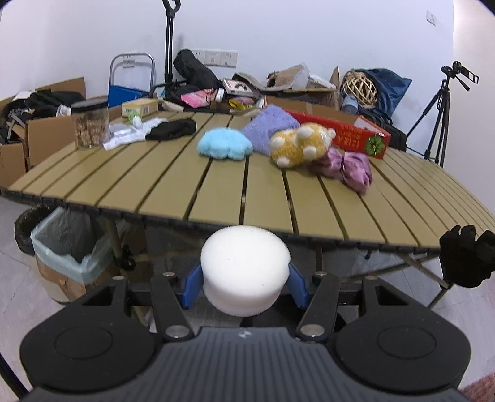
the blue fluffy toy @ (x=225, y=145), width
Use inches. It measures about 3.6 inches.
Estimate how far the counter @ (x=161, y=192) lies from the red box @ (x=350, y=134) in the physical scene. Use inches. The distance is about 17.8 inches.
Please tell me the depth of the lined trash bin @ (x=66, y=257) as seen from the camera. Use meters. Approximately 0.334 meters.
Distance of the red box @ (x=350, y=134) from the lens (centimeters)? 50.4 centimeters or so.
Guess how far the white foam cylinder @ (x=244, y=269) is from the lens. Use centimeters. 12.6 centimeters or so.
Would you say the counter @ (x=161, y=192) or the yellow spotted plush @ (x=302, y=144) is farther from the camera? The yellow spotted plush is farther.
